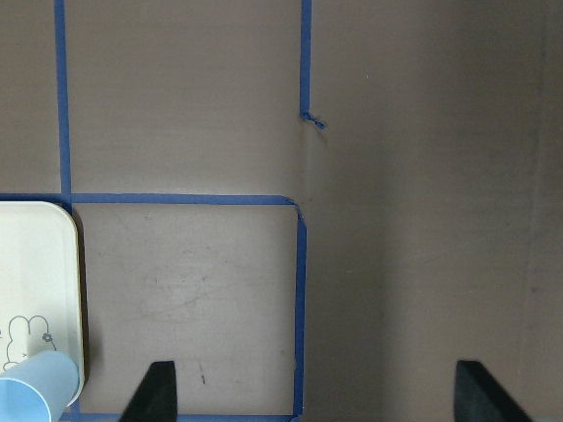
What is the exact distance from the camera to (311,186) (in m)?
0.467

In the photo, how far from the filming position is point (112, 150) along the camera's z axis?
46.2 centimetres

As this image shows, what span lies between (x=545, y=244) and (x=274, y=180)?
291 millimetres

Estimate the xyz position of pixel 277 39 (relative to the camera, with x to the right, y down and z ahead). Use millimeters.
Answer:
(-4, -168, 448)

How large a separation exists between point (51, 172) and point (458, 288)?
1.434 feet

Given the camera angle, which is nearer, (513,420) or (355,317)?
(513,420)

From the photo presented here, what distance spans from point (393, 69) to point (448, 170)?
11.5 cm

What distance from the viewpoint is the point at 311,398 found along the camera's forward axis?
497 mm

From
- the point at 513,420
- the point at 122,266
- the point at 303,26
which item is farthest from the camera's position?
the point at 122,266

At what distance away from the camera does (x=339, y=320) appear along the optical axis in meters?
0.485

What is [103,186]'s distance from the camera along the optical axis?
0.467 meters

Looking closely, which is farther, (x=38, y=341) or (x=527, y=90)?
(x=38, y=341)

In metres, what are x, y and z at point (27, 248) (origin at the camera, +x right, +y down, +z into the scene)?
(-0.262, 0.039, 0.473)

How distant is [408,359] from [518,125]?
26.8 cm

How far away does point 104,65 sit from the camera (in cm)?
45.1

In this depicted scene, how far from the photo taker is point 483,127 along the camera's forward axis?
0.460 meters

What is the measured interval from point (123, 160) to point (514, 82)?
0.400 m

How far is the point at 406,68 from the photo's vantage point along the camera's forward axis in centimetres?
45.2

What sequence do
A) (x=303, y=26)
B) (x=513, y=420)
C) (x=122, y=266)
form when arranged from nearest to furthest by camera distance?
1. (x=513, y=420)
2. (x=303, y=26)
3. (x=122, y=266)

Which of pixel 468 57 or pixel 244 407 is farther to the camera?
pixel 244 407

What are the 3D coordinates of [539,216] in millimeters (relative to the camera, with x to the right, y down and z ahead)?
(268, 6, 472)

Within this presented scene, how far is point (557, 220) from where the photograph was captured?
0.472 metres

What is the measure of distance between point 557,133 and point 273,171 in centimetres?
29.1
